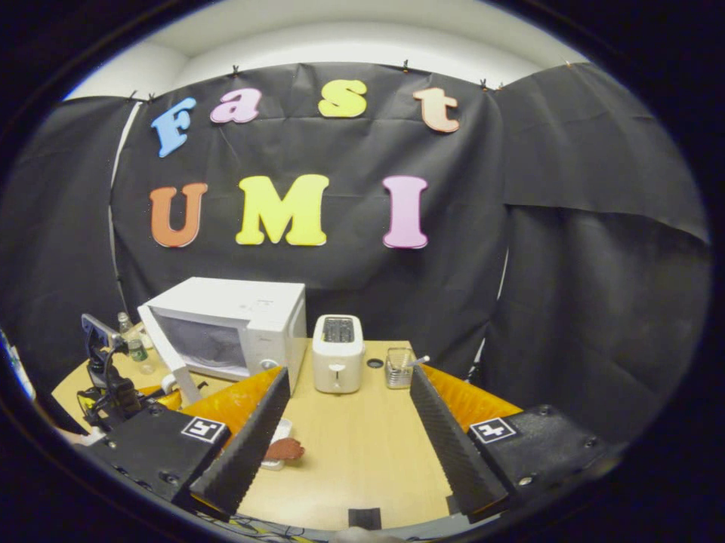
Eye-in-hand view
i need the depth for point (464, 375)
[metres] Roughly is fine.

Point (464, 375) sits about 1.10 metres away.

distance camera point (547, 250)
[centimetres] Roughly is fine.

65 centimetres or so.

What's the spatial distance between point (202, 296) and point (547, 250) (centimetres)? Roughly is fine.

About 111 centimetres.

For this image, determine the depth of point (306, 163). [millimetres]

It's 852 millimetres away.

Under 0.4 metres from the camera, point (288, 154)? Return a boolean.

False

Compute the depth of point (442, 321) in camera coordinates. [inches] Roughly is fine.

I'd say 39 inches.

